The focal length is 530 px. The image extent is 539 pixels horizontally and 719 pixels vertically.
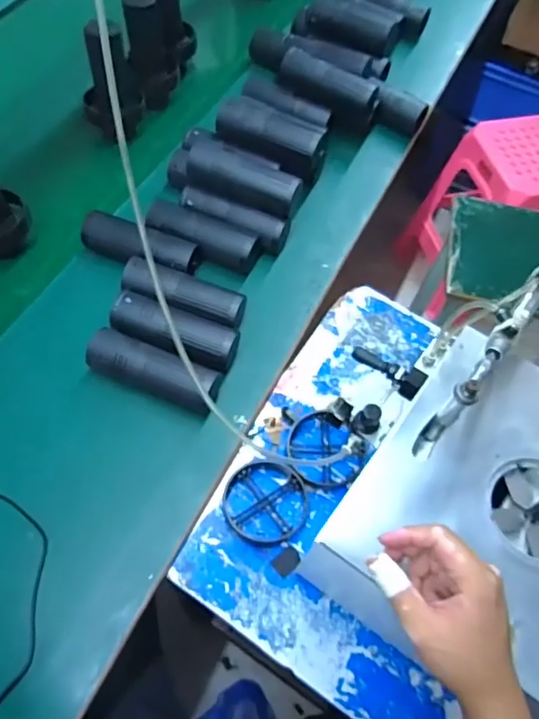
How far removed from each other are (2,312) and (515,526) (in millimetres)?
738

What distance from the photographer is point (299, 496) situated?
643 mm

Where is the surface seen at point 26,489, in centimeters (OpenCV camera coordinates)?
(-28.0, 15.0, 59.8)

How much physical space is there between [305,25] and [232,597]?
1.03 m

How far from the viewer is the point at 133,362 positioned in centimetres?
64.2

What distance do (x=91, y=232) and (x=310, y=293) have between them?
324 millimetres

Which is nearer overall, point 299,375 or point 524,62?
point 299,375

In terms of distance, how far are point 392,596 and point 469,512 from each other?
13.6 cm

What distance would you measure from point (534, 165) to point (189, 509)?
4.432 ft

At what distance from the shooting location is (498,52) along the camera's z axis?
1.68 m

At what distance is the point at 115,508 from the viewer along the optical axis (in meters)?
0.63

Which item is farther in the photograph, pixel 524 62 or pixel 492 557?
pixel 524 62

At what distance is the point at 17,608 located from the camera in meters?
0.56

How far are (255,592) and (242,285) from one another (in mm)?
430

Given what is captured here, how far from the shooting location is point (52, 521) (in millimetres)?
589

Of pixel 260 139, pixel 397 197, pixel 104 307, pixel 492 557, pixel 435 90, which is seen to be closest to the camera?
pixel 492 557

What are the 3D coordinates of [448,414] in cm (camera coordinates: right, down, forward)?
(17.9, 5.6, 53.5)

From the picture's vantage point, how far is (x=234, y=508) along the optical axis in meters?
0.62

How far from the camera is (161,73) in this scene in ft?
3.10

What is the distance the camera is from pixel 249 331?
753 millimetres

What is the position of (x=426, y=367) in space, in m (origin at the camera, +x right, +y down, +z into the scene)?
(0.180, 0.011, 0.618)

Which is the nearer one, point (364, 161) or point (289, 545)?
point (289, 545)

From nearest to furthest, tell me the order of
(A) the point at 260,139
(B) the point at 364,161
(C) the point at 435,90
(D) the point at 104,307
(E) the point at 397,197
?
(D) the point at 104,307, (A) the point at 260,139, (B) the point at 364,161, (C) the point at 435,90, (E) the point at 397,197
